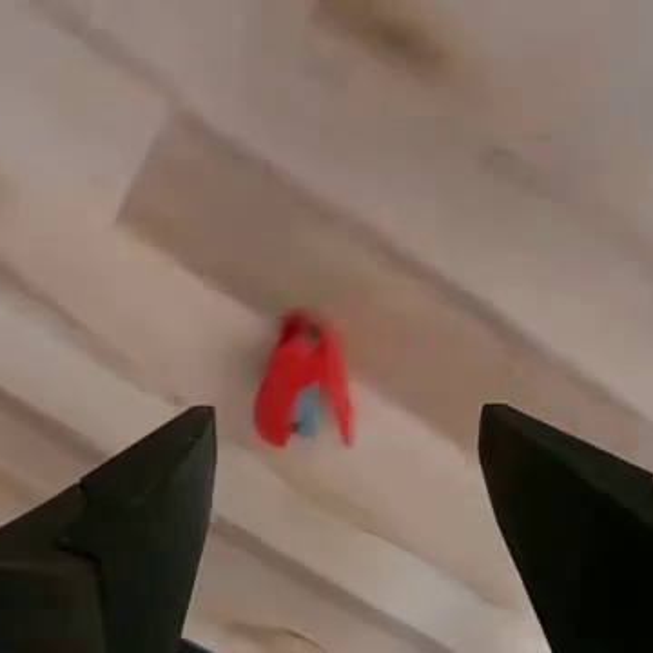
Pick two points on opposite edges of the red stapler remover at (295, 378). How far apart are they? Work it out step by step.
Actual size ~ 2.6 cm
Opposite edges: (262, 379), (347, 377)
Apparent size = sqrt((347 - 262)**2 + (379 - 377)**2) = 85 px
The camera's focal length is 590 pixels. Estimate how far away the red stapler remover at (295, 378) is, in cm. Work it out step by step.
Distance from the camera = focal length * actual size / apparent size = 590 * 2.6 / 85 = 18.0 cm
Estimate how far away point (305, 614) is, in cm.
24.8
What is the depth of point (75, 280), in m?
0.181
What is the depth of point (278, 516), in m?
0.219
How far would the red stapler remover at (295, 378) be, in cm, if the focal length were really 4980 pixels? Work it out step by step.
Distance from the camera = focal length * actual size / apparent size = 4980 * 2.6 / 85 = 152.3 cm
